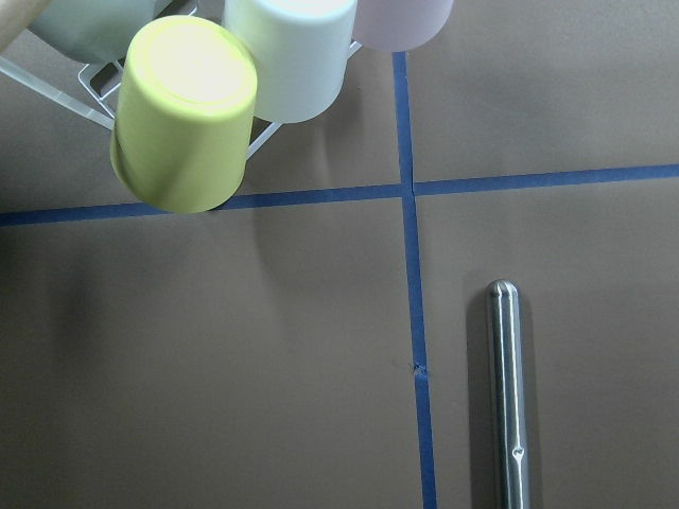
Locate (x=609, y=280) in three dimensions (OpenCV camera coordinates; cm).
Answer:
(19.6, 1.7, 35.9)

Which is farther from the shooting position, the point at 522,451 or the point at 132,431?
the point at 132,431

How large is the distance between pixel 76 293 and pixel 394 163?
257mm

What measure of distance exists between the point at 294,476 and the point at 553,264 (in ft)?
0.808

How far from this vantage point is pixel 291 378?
366 millimetres

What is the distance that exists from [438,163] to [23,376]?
351mm

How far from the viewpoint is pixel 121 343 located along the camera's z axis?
1.214 ft

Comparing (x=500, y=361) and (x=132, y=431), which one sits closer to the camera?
(x=500, y=361)

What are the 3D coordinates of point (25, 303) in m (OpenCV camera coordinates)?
(-0.238, 0.035, 0.372)

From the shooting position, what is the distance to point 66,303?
37.2 centimetres

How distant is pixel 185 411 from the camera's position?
1.207ft

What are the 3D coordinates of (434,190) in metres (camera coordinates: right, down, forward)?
(0.070, -0.050, 0.364)

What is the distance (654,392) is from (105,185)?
0.433 metres

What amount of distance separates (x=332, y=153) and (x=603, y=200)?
0.201 m

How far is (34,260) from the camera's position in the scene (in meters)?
0.373

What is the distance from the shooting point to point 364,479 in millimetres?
364

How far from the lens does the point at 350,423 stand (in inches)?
14.34

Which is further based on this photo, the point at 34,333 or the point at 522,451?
the point at 34,333

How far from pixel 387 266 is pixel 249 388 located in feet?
0.449

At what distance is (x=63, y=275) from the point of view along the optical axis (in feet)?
1.220

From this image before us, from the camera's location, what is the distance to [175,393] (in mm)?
368
